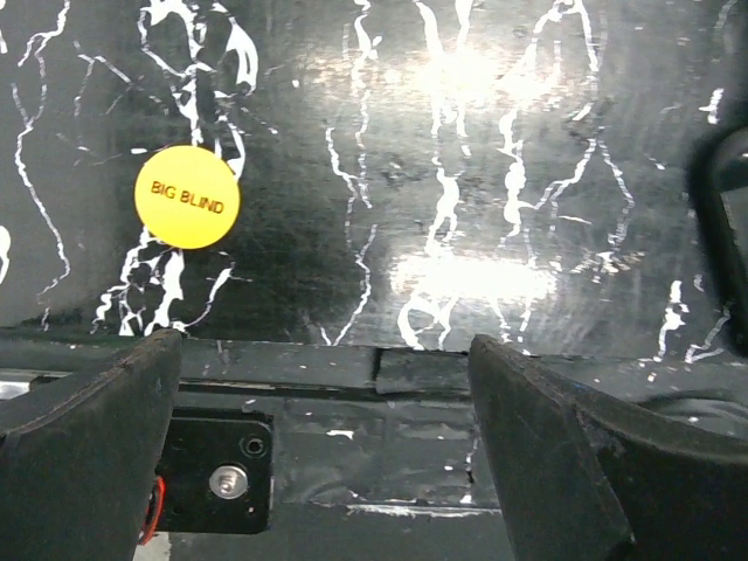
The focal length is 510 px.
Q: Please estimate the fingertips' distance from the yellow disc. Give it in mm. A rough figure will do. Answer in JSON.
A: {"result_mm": 123}
